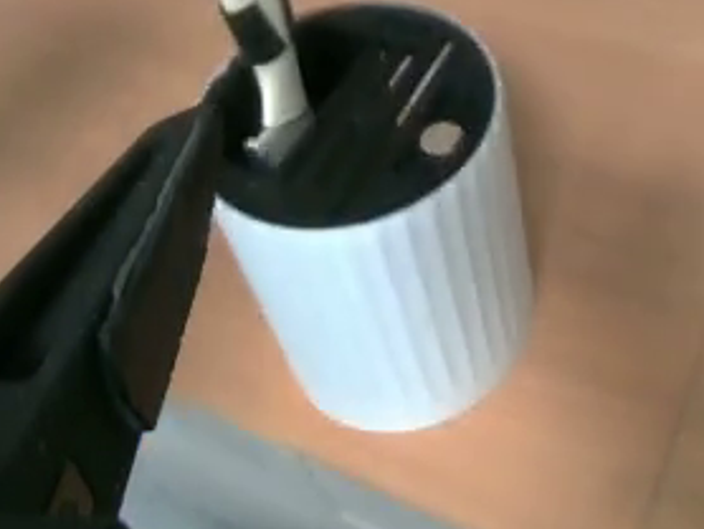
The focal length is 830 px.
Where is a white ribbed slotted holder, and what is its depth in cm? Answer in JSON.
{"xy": [393, 294], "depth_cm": 38.0}
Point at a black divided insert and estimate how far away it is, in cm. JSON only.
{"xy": [360, 170], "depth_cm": 36.5}
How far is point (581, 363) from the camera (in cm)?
51.4
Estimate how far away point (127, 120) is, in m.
0.708
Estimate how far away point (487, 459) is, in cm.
47.9
